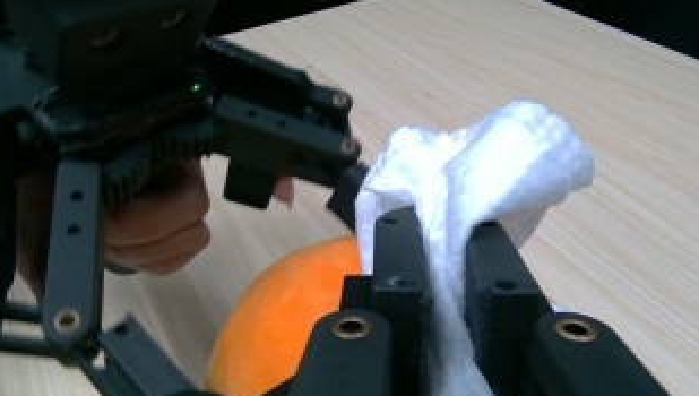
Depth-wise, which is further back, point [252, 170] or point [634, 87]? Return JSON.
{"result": "point [634, 87]"}

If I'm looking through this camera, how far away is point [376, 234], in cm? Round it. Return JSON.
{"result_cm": 9}

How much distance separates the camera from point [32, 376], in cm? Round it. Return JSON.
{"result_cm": 24}

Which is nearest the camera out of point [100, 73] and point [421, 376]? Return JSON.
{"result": "point [421, 376]"}

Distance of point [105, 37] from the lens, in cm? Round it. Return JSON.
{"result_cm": 14}

